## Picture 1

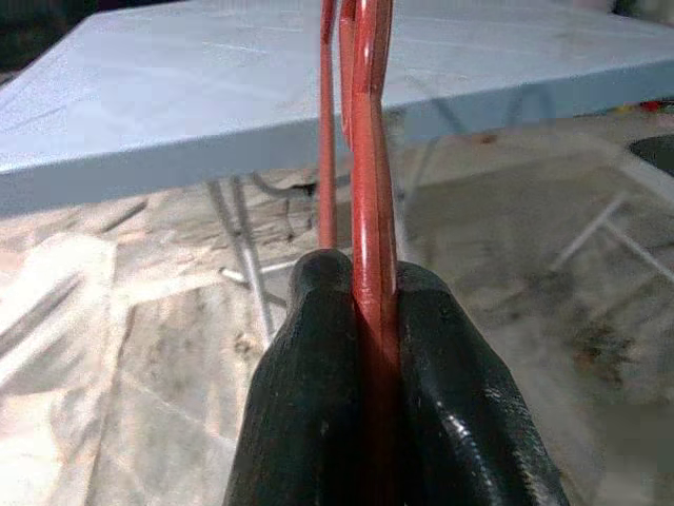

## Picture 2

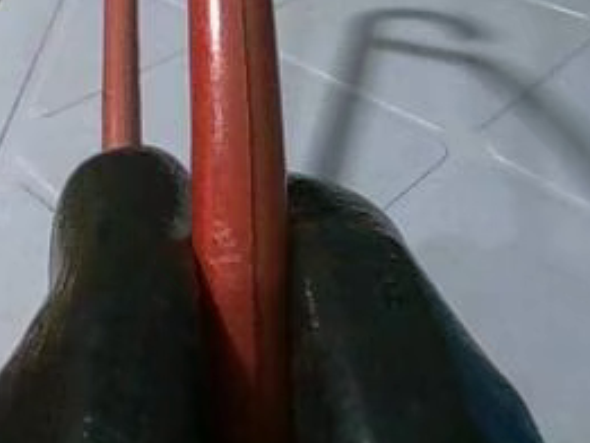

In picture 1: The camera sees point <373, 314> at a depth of 7.0 centimeters.
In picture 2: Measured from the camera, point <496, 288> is 23.0 centimeters away.
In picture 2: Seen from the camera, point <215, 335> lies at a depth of 7.1 centimeters.
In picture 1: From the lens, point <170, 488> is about 83.1 centimeters away.
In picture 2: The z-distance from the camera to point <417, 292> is 7.2 centimeters.
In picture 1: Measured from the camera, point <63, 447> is 91.3 centimeters away.
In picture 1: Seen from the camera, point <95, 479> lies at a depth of 85.8 centimeters.
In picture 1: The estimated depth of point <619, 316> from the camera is 106.0 centimeters.
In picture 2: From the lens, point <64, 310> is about 6.6 centimeters away.
